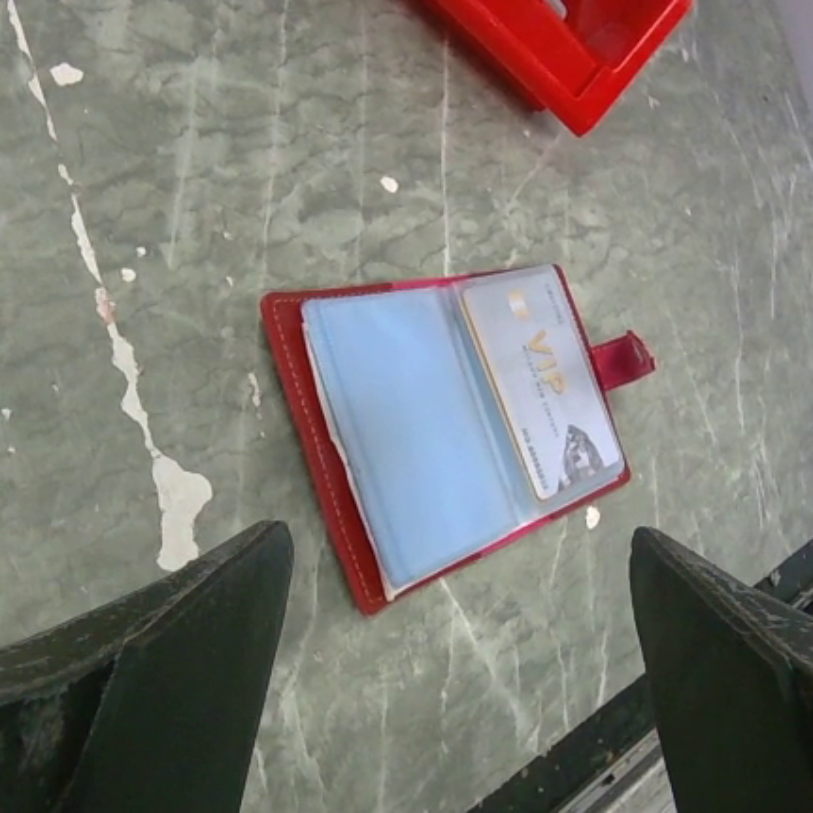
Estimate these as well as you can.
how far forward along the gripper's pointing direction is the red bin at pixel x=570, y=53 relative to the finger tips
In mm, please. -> It's 241 millimetres.
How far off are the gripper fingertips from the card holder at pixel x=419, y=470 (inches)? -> About 4.0 inches from the card holder at pixel x=419, y=470.
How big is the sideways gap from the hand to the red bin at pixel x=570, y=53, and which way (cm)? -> Roughly 3.9 centimetres to the right.
